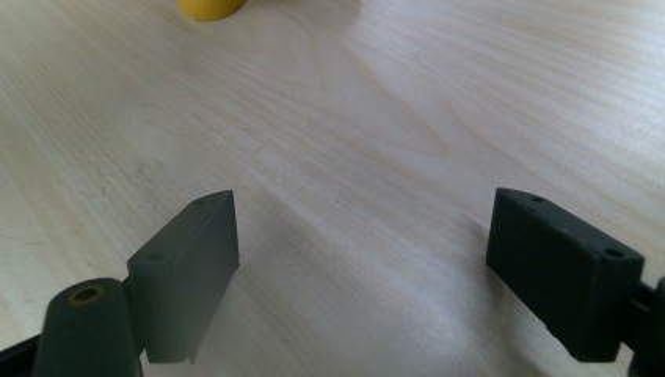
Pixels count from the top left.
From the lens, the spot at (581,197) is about eleven centimetres away.
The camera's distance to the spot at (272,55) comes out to sixteen centimetres.
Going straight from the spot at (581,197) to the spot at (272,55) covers fourteen centimetres.
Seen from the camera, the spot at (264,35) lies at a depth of sixteen centimetres.
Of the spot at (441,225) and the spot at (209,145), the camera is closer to the spot at (441,225).
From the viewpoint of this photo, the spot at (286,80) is fifteen centimetres away.
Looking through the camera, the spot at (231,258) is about eleven centimetres away.
